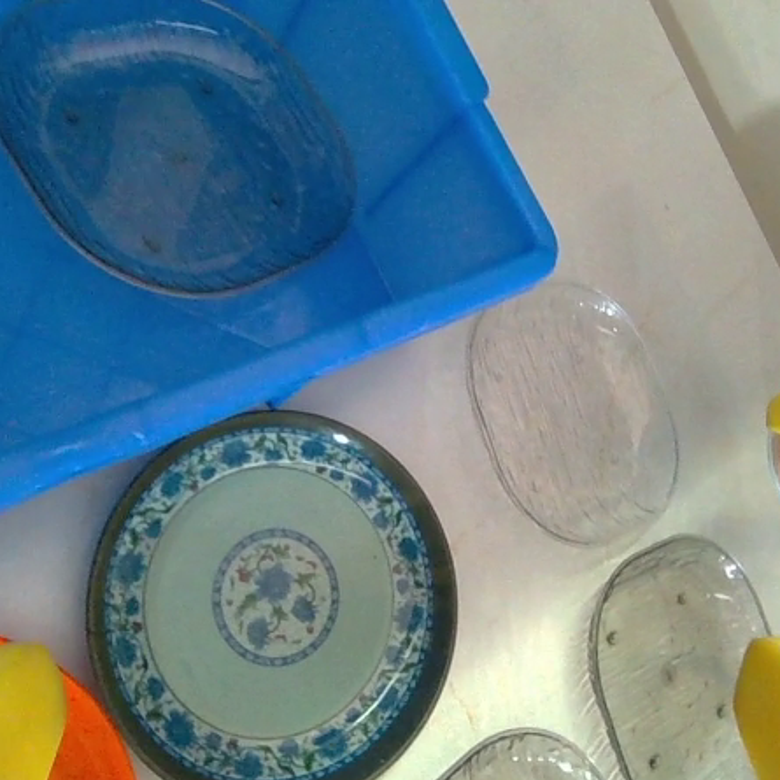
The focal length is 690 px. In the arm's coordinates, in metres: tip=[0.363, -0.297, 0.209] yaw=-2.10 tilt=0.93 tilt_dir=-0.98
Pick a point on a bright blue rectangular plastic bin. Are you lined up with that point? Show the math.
Bright blue rectangular plastic bin: pixel (44, 368)
Going straight down, the gripper lands at: (138, 678)
Gap right in the image ≈ -0.046 m
Gap up in the image ≈ 0.108 m
Image right, in the arm's axes = (cos(yaw), sin(yaw)) = (cos(-2.10), sin(-2.10)) = (-0.505, -0.863)
Image up, in the arm's axes = (-sin(yaw), cos(yaw)) = (0.863, -0.505)
Move = gap right · image right + gap up · image up = -0.046 · (-0.505, -0.863) + 0.108 · (0.863, -0.505) = (0.116, -0.015) m
New position = tip + move = (0.363, -0.297) + (0.116, -0.015) = (0.479, -0.312) m
Distance to move = √(0.116² + (-0.015)²) = 0.117 m
Lined up (within 0.02 m)? 0.117 ≥ 0.02, so no
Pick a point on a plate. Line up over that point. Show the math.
Plate: pixel (270, 612)
Going straight down, the gripper lands at: (138, 678)
Gap right in the image ≈ 0.049 m
Gap up in the image ≈ 0.024 m
Image right, in the arm's axes = (cos(yaw), sin(yaw)) = (cos(-2.10), sin(-2.10)) = (-0.505, -0.863)
Image up, in the arm's axes = (-sin(yaw), cos(yaw)) = (0.863, -0.505)
Move = gap right · image right + gap up · image up = 0.049 · (-0.505, -0.863) + 0.024 · (0.863, -0.505) = (-0.004, -0.054) m
New position = tip + move = (0.363, -0.297) + (-0.004, -0.054) = (0.359, -0.351) m
Distance to move = √((-0.004)² + (-0.054)²) = 0.054 m
Lined up before the move (within 0.02 m)? 0.054 ≥ 0.02, so no
